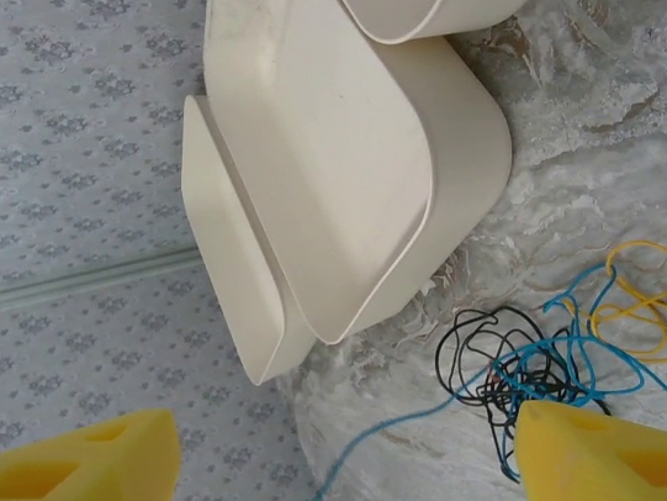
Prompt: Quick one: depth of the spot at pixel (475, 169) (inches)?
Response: 10.4 in

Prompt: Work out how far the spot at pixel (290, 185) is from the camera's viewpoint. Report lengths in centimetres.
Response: 51.8 cm

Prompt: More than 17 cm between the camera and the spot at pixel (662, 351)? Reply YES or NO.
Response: YES

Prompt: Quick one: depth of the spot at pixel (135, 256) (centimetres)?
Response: 95.8 cm

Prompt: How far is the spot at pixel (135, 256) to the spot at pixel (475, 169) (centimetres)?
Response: 84.0 cm

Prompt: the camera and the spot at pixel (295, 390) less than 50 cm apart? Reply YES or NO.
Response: NO

